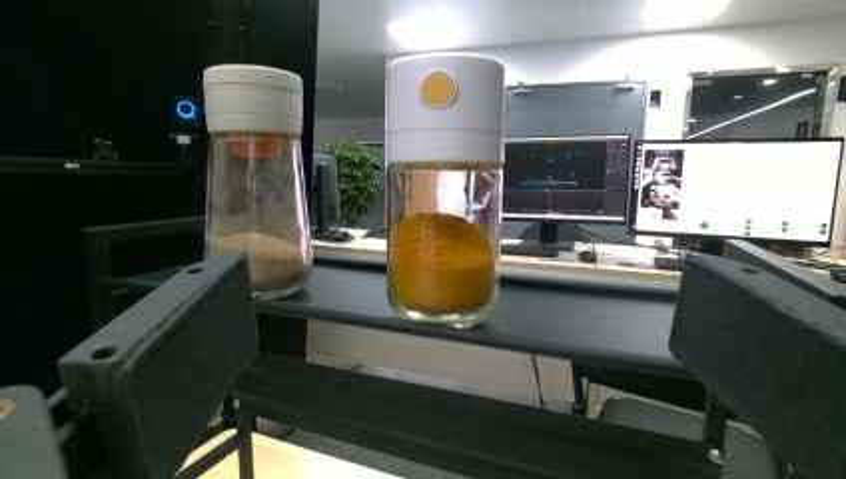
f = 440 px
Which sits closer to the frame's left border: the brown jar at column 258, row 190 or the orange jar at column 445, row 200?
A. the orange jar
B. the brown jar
B
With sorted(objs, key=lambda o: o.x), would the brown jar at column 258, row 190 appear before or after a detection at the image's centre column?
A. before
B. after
A
